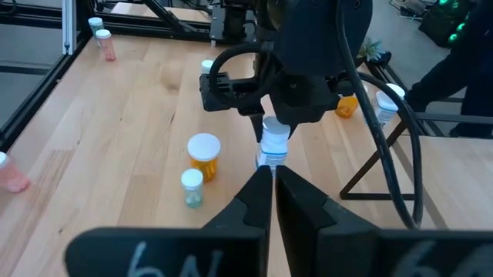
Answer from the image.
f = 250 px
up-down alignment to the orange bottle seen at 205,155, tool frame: 8 cm down
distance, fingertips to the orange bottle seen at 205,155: 23 cm
